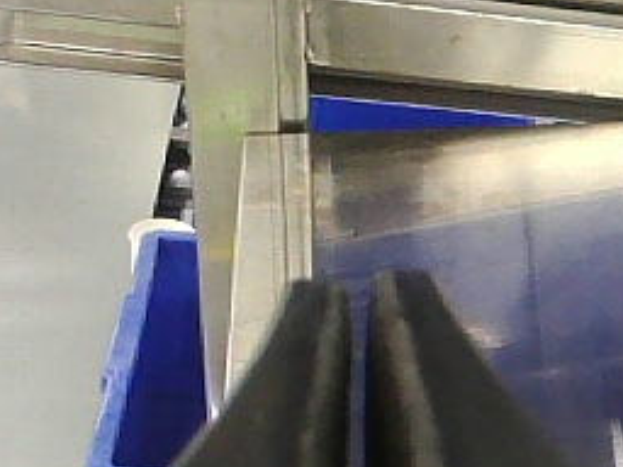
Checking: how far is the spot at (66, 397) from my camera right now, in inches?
73.2

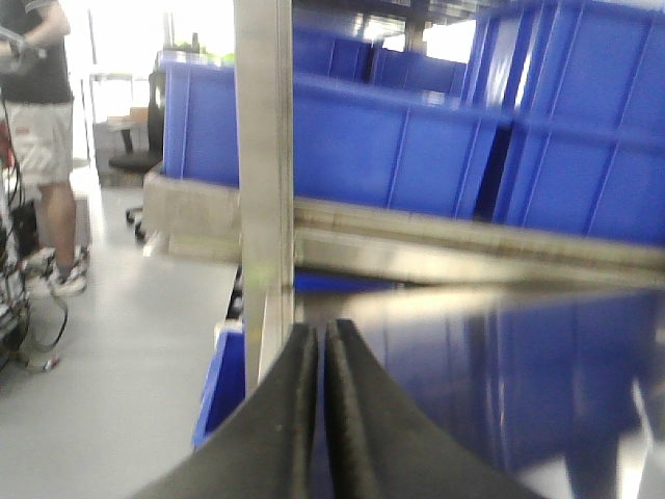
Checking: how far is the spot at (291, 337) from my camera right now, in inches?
4.2

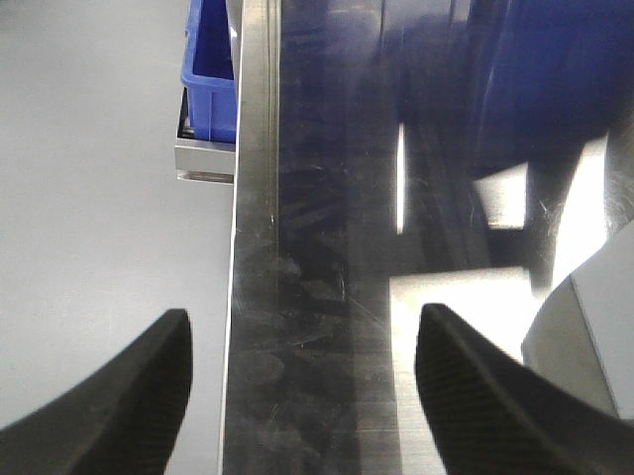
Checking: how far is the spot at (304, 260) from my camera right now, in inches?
11.8

